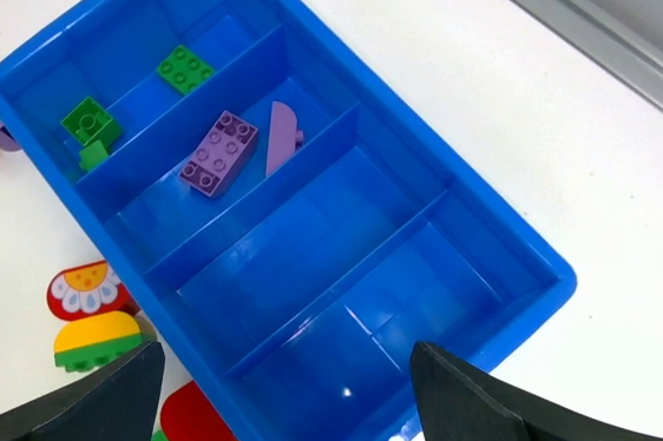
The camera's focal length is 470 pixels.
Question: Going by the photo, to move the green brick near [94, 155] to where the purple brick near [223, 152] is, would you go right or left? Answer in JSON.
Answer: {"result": "right"}

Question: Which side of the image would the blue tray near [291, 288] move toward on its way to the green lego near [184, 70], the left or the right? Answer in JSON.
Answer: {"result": "left"}

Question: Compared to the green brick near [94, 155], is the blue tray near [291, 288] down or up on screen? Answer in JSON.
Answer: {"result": "down"}

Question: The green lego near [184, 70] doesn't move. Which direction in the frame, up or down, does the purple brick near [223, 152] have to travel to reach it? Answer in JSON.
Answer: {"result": "up"}

